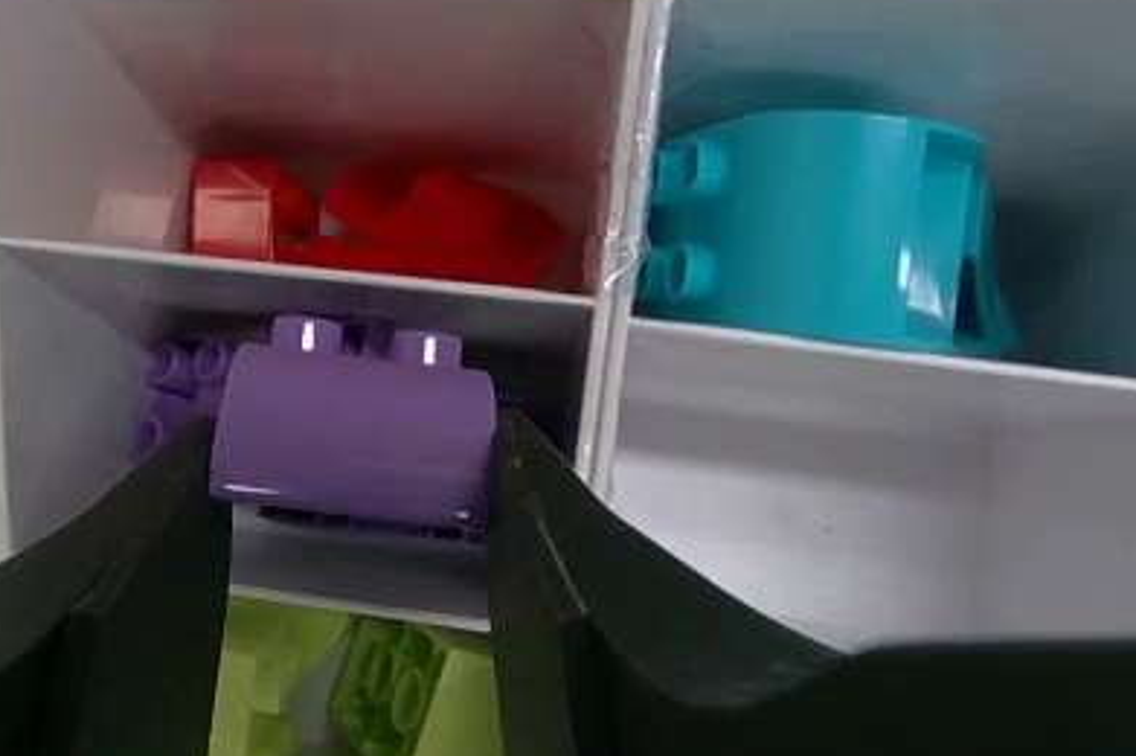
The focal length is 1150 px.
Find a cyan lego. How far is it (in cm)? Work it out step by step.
Position in the image: (817, 231)
Endpoints: (822, 339), (847, 111)
Size in the image = sqrt((847 - 822)**2 + (339 - 111)**2) = 229 px
Actual size ~ 3.2 cm
Distance from the camera = focal length * actual size / size in the image = 1150 * 3.2 / 229 = 16.1 cm
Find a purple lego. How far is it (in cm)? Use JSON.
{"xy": [353, 423], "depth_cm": 13.3}
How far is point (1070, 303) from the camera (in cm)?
22.4
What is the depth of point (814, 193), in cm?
16.1
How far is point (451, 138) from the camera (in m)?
0.240
